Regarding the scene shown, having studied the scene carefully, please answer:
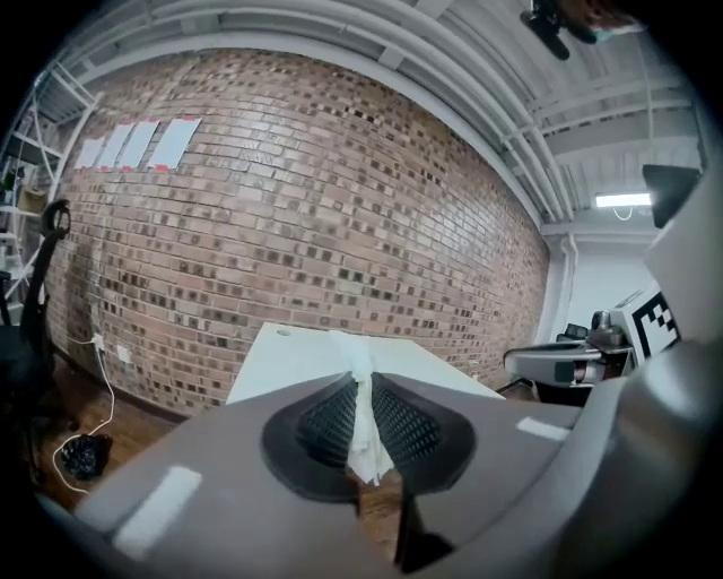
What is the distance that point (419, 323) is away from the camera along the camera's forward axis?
994mm

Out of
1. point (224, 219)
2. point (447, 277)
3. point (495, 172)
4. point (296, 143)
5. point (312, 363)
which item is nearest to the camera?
point (312, 363)

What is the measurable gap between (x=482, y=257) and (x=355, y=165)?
1140mm

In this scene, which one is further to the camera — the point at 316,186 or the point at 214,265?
the point at 316,186

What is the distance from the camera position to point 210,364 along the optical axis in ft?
1.986

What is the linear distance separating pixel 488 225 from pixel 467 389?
1308 millimetres

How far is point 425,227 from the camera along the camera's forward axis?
0.930m

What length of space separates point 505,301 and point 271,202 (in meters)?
2.037

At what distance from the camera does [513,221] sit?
1.345m

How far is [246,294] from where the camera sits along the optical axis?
2.130 feet

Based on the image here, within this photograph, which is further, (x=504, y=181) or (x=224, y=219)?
(x=504, y=181)

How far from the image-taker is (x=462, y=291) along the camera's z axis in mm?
1110

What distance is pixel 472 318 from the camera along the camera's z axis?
3.919 feet

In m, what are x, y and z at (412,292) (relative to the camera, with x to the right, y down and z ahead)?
(0.296, 0.019, 0.948)

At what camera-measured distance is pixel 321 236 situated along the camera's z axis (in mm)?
737

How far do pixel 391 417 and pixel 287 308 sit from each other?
0.729 m

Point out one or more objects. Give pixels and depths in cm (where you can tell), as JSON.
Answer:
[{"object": "table", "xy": [294, 357], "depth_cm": 47.3}, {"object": "tissue", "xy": [367, 435]}]

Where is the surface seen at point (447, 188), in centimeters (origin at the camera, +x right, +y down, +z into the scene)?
(58.1, -67.5, 97.0)
